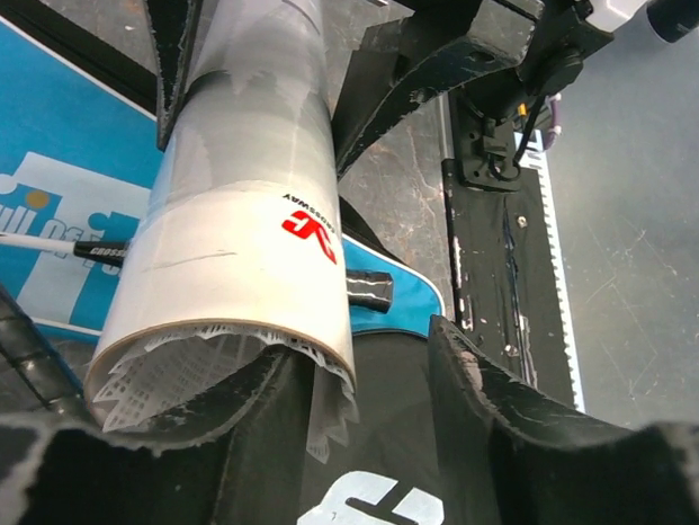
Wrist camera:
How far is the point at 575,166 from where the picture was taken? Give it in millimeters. Approximately 521mm
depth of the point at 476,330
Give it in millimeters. Approximately 412mm
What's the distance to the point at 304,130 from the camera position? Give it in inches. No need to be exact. Approximately 7in
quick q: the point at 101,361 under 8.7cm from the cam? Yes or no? No
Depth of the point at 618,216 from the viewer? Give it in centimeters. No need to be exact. Approximately 52cm
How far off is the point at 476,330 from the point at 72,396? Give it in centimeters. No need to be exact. Approximately 30cm
